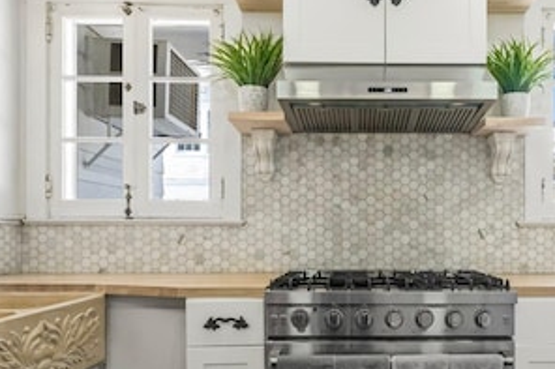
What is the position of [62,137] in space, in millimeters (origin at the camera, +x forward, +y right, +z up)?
(3113, -1038, 217)

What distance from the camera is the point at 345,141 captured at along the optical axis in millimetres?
2875

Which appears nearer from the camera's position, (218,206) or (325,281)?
(325,281)

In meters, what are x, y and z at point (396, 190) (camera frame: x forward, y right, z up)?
(2.82, 0.60, -0.03)

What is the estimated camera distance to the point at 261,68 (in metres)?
2.76

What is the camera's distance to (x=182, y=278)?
2661 mm

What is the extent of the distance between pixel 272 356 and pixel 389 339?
1.42 feet

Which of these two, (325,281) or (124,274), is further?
(124,274)

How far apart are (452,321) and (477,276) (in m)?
0.35

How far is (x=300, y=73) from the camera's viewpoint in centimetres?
257

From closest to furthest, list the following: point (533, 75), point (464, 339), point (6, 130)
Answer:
point (464, 339) → point (533, 75) → point (6, 130)

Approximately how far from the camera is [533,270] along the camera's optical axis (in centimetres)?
271

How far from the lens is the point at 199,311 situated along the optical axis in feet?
7.32

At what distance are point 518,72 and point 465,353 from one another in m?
1.33

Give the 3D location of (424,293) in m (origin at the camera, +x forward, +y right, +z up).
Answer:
(2.04, 0.54, -0.40)

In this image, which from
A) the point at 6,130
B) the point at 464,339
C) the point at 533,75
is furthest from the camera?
the point at 6,130

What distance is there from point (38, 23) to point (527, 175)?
2.53 metres

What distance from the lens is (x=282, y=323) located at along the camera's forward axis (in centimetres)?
213

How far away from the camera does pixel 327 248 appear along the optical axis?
2842 mm

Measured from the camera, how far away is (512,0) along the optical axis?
8.85 feet

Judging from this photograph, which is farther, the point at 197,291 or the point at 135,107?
the point at 135,107

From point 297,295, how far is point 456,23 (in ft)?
4.38

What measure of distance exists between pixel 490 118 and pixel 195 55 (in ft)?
4.97
